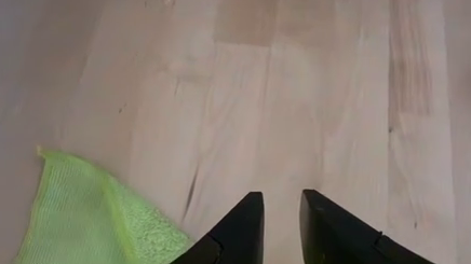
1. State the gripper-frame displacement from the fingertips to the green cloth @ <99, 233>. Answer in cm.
10.4 centimetres left, 7.4 centimetres down and 9.8 centimetres forward to get there.
